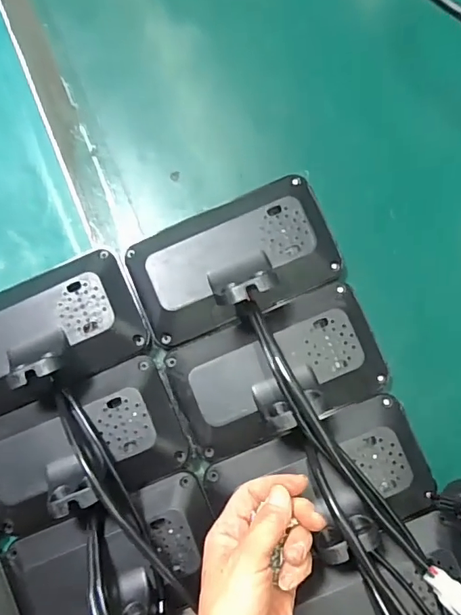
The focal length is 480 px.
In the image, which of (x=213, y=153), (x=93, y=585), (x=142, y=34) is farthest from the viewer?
(x=142, y=34)

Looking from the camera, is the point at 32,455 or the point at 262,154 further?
the point at 262,154

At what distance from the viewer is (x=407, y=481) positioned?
328mm

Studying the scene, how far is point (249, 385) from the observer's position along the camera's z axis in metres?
0.35

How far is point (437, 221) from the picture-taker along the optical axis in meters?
0.42

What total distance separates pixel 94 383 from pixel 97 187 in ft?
0.55

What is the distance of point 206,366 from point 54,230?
183 mm

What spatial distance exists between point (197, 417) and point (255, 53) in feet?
1.06

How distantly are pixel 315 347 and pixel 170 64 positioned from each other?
0.29 m

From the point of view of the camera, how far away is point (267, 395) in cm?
34.9

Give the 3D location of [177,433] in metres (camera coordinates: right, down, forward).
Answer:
(-0.040, 0.098, 0.353)

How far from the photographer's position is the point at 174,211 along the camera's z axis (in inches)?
16.47

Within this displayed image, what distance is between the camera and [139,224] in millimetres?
414

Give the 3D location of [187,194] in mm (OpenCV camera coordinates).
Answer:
(-35, -87, 423)

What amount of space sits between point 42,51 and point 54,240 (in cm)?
17.0

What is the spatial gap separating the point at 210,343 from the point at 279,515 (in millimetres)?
146

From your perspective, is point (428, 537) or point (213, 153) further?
point (213, 153)

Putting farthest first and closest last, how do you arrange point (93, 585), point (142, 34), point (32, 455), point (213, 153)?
point (142, 34) > point (213, 153) > point (32, 455) > point (93, 585)

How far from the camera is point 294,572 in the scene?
278 millimetres

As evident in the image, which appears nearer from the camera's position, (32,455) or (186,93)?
(32,455)

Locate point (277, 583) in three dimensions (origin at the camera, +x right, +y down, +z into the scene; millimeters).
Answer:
(30, 174, 276)

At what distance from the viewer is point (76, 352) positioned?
36.6 cm

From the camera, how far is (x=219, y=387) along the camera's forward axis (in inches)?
13.85
